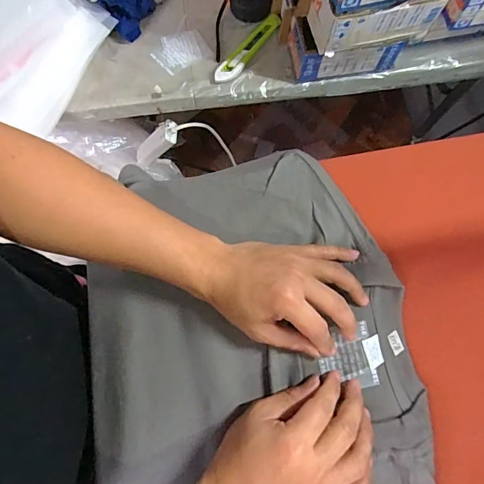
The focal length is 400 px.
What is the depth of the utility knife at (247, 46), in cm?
65.2
